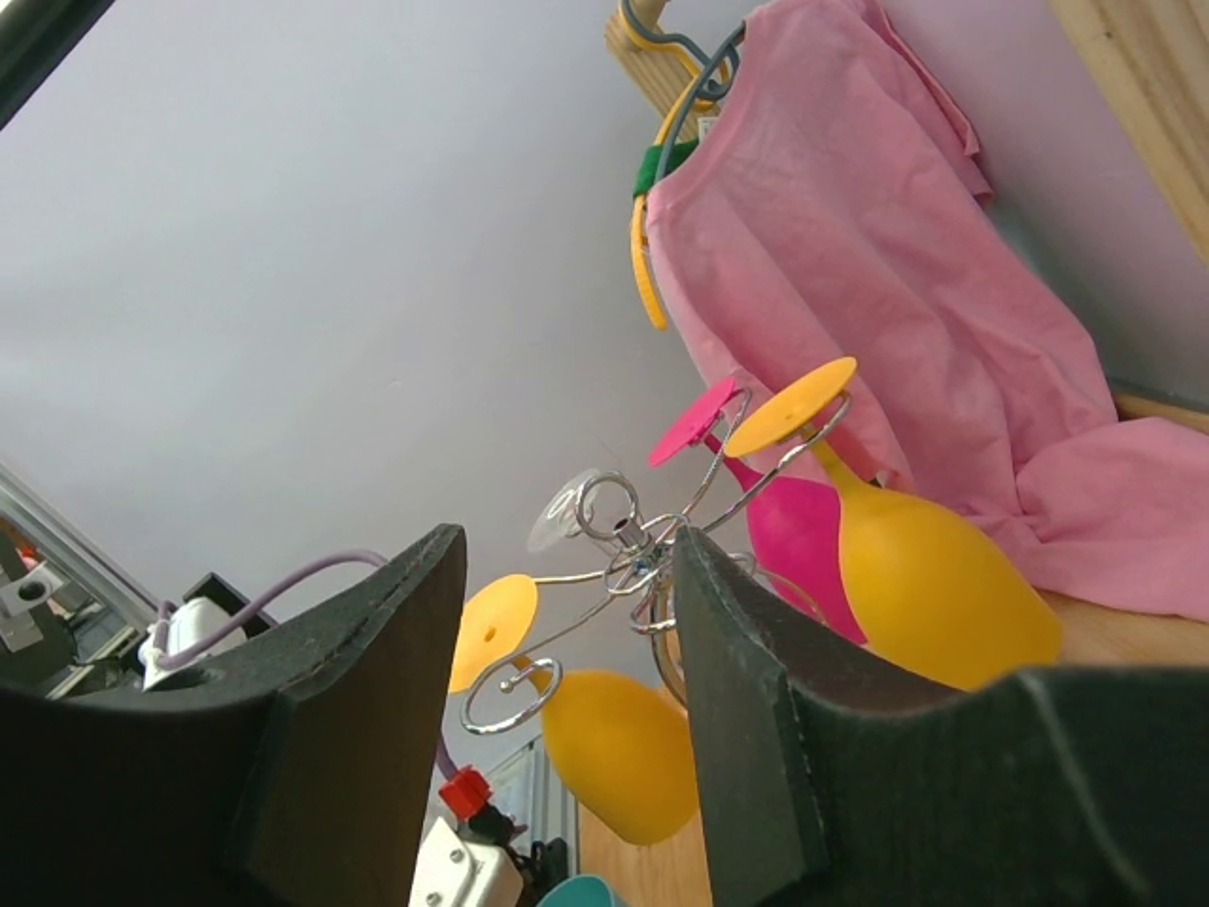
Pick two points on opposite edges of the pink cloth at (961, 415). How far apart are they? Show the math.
Physical size ≈ 47.5 cm
Endpoints: (727, 106), (1104, 603)
Size in pixels = √((1104 − 727)² + (603 − 106)²) = 624 px
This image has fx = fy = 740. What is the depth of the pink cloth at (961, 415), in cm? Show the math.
Depth = focal length × physical size / size in pixels = 740 × 47.5 / 624 = 56.3 cm
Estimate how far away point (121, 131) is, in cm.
75.5
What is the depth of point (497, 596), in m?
0.42
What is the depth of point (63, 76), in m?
0.74
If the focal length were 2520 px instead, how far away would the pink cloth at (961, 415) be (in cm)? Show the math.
Depth = focal length × physical size / size in pixels = 2520 × 47.5 / 624 = 191.8 cm
